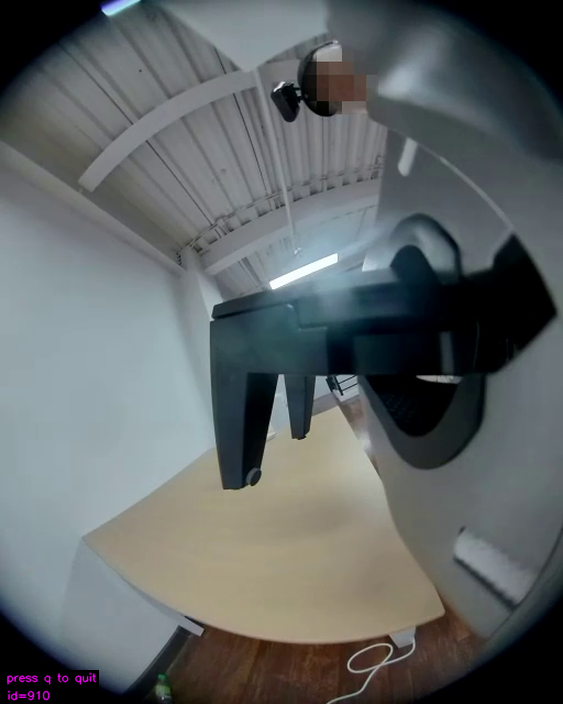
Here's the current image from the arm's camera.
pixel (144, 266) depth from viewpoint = 110.3 cm.
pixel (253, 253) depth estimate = 242.6 cm.
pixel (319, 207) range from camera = 158.5 cm.
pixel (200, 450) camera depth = 95.4 cm.
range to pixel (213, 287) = 195.2 cm.
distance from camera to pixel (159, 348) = 100.5 cm.
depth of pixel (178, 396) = 100.2 cm.
